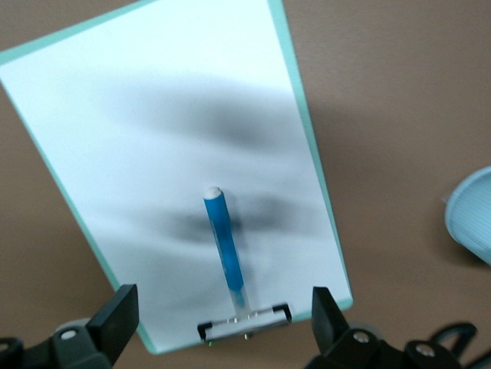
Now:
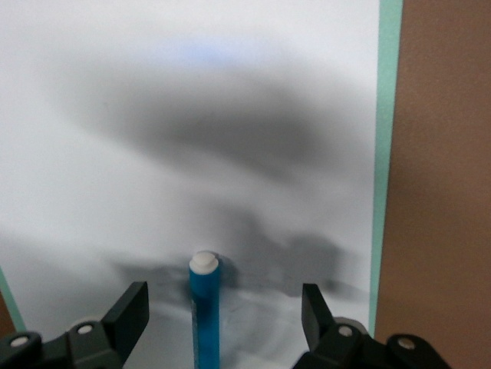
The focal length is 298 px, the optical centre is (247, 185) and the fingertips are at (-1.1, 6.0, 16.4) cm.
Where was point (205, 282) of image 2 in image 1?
[215, 206]
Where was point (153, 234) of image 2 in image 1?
[177, 184]
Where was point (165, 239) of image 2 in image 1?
[185, 185]
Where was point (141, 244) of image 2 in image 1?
[171, 193]
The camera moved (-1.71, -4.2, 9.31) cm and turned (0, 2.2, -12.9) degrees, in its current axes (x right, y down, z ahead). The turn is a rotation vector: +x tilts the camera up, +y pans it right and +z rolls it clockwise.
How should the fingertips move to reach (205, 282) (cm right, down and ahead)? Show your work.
In image 1: (215, 206)
Lens distortion: small
Without the rotation = (215, 206) rotated by (0, -2.2, 12.9) degrees = (200, 197)
Shift in y = 197 - 282 = -85 px
Pixels from centre = 197 - 185 = 12 px
Depth = (focal length × move down - pixels from centre × move ahead) / shift = (298 × (-4.2) - 12 × 9.31) / (-85) = (-1251.6 - 111.72) / (-85) = -1363.32 / (-85) = 16.0 cm
Right of the camera = (x - centre x) × depth / focal length = (205 - 247) × 16.0 / 298 = -2.3 cm
Down from the camera = (y - centre y) × depth / focal length = (282 - 185) × 16.0 / 298 = 5.2 cm
From the fingertips = (right, down, depth) - fingertips = (-2.3, 5.2, 16.0) - (-1.1, 6.0, 16.4) = (-1.2, -0.8, -0.4) cm
Would closing now pinch that exact spot? yes
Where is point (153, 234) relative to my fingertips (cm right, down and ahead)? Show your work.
In image 1: (177, 184)
Lens distortion: small
Without the rotation = (177, 184) rotated by (0, -2.2, 12.9) degrees = (167, 167)
Shift in y = 167 - 234 = -67 px
Pixels from centre = 167 - 185 = -18 px
Depth = (focal length × move down - pixels from centre × move ahead) / shift = (298 × (-4.2) - (-18) × 9.31) / (-67) = (-1251.6 - (-167.58)) / (-67) = -1084.02 / (-67) = 16.2 cm
Right of the camera = (x - centre x) × depth / focal length = (153 - 247) × 16.2 / 298 = -5.1 cm
Down from the camera = (y - centre y) × depth / focal length = (234 - 185) × 16.2 / 298 = 2.7 cm
From the fingertips = (right, down, depth) - fingertips = (-5.1, 2.7, 16.2) - (-1.1, 6.0, 16.4) = (-4.0, -3.3, -0.2) cm
Would closing now pinch that exact spot? no
